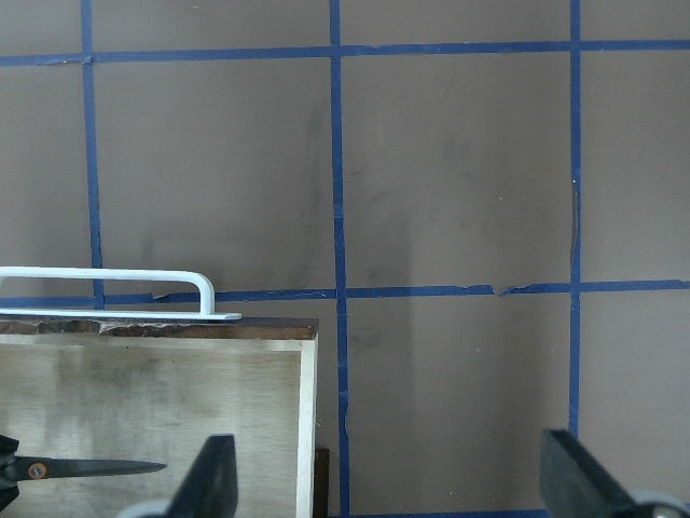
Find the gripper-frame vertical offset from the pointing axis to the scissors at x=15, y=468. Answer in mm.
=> 89 mm down
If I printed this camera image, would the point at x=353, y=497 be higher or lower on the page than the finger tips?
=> lower
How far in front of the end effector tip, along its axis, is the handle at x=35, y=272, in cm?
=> 19.5 cm
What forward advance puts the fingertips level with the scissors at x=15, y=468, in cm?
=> 14.9 cm
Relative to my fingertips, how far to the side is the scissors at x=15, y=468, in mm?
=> 224 mm to the left
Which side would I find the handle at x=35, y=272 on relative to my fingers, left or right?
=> left
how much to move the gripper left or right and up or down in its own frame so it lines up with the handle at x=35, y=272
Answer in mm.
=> 233 mm to the left, then 31 mm up
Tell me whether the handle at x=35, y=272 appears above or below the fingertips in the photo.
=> above
